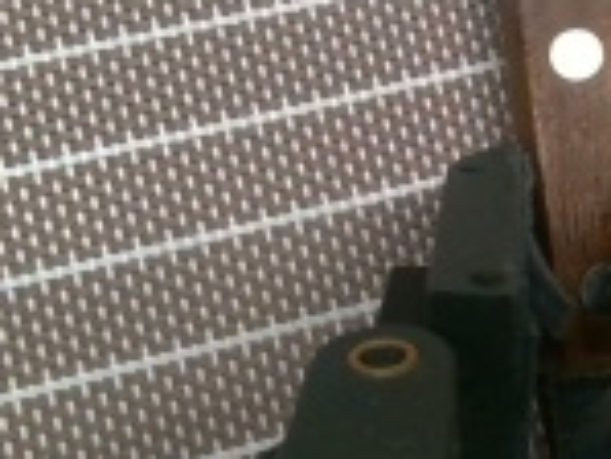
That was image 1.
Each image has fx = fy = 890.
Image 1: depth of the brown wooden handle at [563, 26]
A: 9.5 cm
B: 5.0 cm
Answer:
A
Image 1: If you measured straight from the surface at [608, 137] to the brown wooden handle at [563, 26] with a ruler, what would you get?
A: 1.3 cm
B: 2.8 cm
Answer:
A
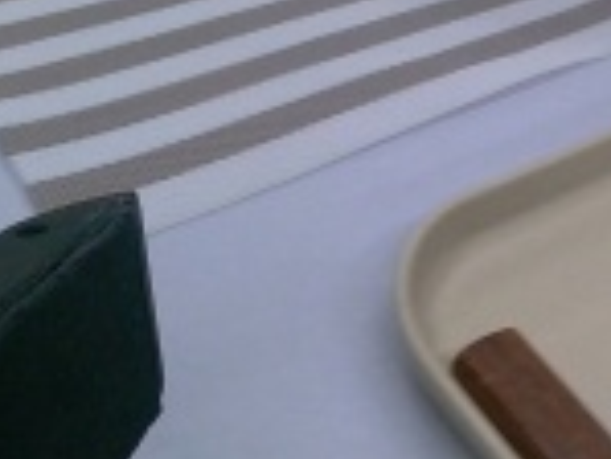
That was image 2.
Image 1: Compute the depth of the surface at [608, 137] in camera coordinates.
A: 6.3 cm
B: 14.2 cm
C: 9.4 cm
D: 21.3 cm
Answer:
C
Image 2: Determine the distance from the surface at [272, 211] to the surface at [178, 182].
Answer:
2.4 cm
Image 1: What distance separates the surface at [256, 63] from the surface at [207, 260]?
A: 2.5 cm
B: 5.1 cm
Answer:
A
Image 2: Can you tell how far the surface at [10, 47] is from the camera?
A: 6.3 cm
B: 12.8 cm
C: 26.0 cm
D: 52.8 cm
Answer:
C
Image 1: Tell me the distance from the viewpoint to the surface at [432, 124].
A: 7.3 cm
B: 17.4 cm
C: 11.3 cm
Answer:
C
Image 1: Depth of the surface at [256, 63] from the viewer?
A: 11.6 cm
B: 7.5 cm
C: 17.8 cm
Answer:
A
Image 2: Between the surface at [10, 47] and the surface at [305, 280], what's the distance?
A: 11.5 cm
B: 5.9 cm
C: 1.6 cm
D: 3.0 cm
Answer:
A
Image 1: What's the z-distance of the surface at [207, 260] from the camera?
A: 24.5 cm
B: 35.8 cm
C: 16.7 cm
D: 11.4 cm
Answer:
D
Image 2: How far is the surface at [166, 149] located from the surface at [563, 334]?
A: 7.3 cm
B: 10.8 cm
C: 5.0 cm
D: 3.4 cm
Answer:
B
